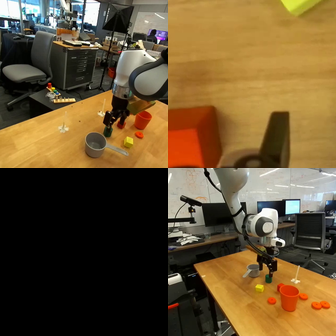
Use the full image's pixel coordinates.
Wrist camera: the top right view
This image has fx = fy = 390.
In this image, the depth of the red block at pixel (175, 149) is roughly 0.197m.
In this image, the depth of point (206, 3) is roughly 0.211m.
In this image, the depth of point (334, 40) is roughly 0.206m.
